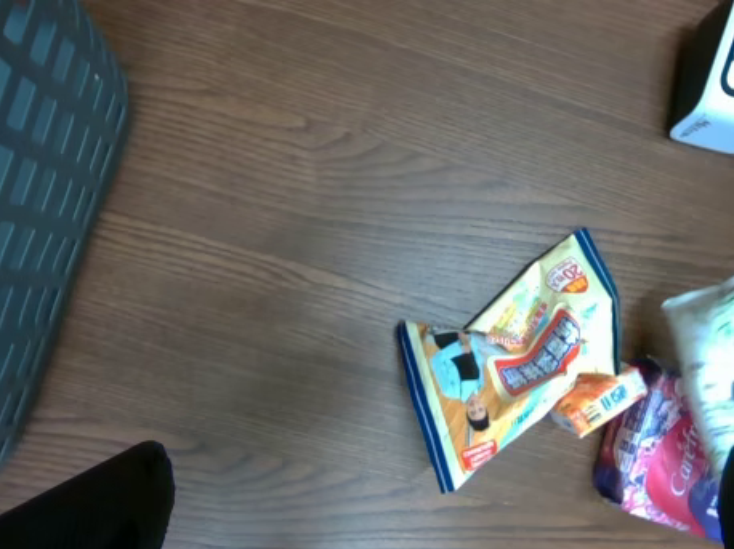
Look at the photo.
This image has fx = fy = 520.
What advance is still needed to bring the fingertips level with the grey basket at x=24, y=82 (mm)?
222 millimetres

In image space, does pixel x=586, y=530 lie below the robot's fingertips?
yes

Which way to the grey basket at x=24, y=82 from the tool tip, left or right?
left

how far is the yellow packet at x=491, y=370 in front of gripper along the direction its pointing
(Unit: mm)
278 millimetres

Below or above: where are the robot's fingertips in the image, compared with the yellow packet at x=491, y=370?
below

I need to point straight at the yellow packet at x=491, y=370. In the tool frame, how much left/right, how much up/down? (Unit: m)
0.042 metres to the right; 0.171 metres down

